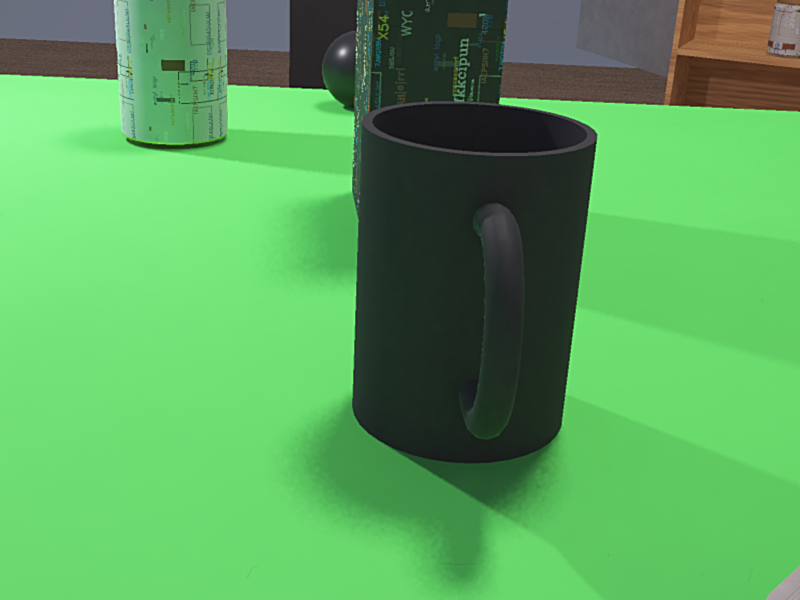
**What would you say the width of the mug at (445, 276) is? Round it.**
roughly 0.07 metres

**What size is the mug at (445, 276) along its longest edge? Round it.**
Best guess, 0.11 metres.

